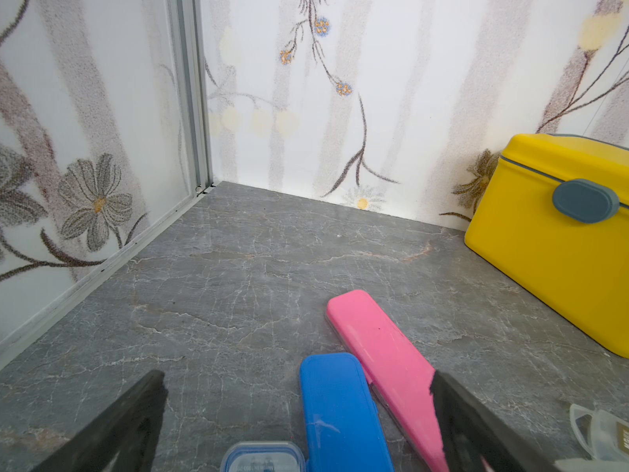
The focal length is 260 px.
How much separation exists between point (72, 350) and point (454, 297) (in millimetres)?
367

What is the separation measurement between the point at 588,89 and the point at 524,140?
5.91 inches

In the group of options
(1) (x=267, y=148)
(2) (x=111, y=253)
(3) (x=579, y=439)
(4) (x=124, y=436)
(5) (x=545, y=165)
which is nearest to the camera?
(4) (x=124, y=436)

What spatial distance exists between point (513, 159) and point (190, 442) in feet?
1.359

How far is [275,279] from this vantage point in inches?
11.55

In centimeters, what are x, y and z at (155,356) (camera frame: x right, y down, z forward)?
(-13.0, 9.2, 20.7)

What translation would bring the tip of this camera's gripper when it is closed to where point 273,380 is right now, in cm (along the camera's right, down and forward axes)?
(-2.7, 5.7, 11.2)

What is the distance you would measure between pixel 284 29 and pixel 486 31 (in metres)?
0.269

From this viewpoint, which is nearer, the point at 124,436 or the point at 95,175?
the point at 124,436

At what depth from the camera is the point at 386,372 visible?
0.209m

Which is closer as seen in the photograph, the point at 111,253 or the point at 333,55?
the point at 111,253

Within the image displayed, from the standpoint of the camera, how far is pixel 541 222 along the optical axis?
31.9 cm

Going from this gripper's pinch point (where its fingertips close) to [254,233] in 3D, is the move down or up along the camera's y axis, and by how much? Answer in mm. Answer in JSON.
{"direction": "up", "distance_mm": 53}

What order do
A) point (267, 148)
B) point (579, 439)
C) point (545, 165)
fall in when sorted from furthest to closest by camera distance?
point (267, 148), point (545, 165), point (579, 439)

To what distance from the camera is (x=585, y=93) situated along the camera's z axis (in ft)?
1.214

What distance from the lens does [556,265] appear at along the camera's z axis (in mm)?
313

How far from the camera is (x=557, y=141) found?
315mm

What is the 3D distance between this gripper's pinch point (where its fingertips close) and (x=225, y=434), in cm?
12.1

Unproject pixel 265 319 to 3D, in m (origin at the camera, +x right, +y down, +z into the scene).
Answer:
(-0.047, 0.075, 0.250)

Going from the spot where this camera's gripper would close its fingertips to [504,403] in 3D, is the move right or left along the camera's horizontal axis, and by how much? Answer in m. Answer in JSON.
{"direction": "right", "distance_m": 0.155}

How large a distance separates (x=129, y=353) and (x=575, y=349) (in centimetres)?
40.7

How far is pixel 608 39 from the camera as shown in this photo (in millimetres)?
343

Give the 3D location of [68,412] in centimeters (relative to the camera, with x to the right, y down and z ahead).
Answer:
(-16.6, 11.1, 16.8)

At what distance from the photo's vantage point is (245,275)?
0.961 feet

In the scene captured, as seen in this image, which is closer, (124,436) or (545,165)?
(124,436)

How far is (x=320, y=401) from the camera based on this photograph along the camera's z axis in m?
0.183

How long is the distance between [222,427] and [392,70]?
1.456 ft
